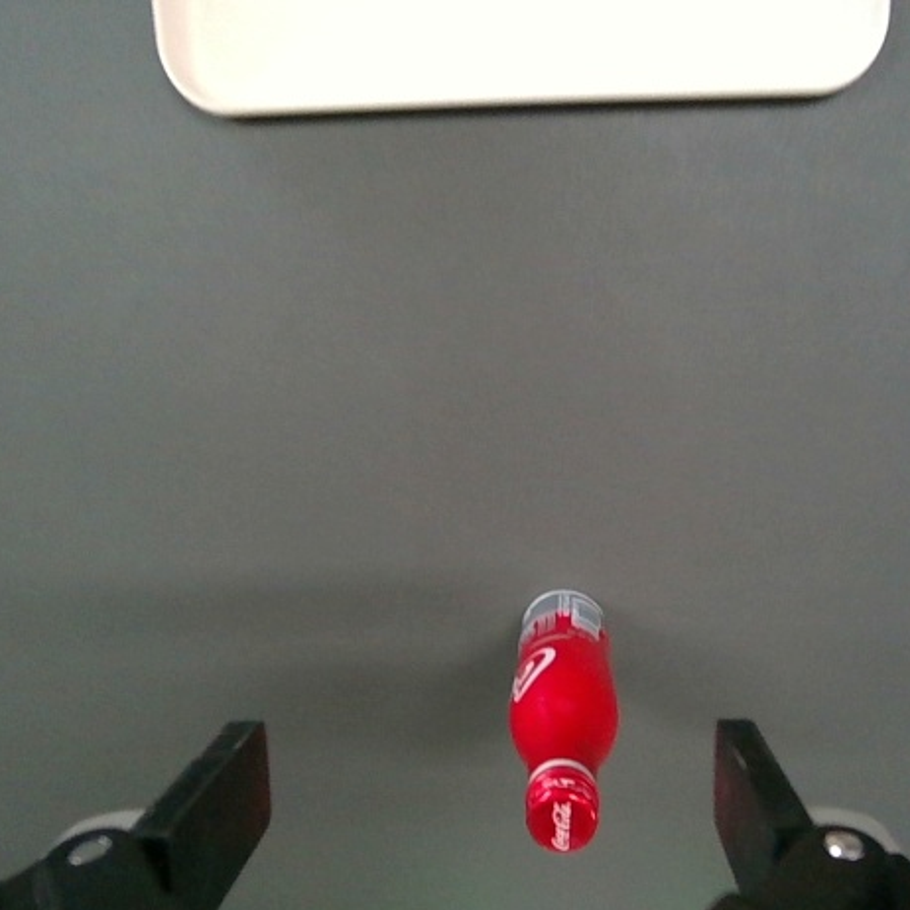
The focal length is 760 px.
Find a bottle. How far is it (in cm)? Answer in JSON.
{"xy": [564, 710], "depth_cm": 33.4}
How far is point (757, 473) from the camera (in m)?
0.44
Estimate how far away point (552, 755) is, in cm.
32.0
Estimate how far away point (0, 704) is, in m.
0.48
